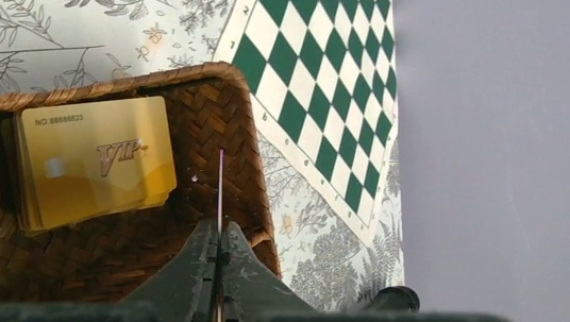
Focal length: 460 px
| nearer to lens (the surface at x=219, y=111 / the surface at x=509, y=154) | surface at x=219, y=111 |
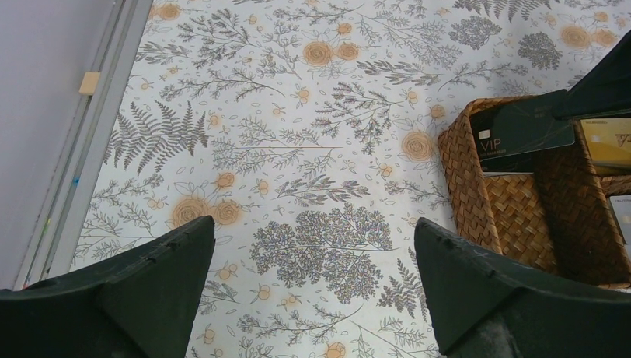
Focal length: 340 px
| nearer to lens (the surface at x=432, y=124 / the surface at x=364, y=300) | surface at x=364, y=300 |
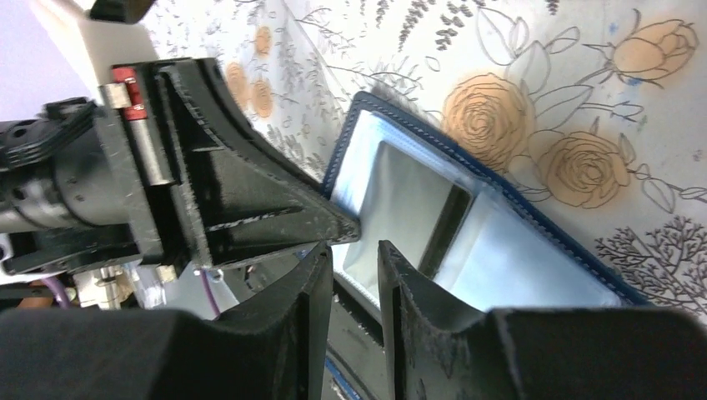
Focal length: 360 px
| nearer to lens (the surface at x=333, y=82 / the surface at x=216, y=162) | surface at x=216, y=162 |
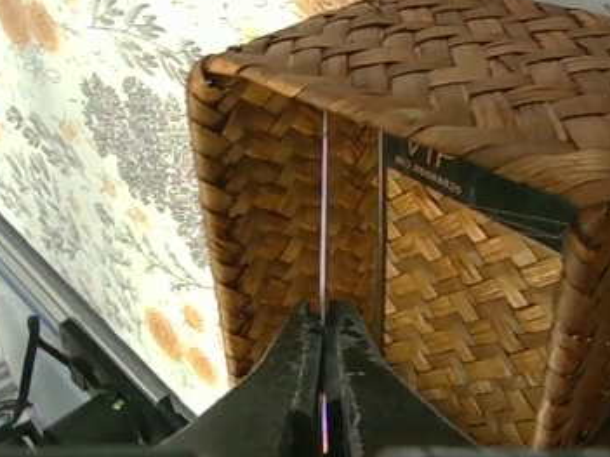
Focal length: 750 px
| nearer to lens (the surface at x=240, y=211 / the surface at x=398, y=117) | surface at x=398, y=117 |
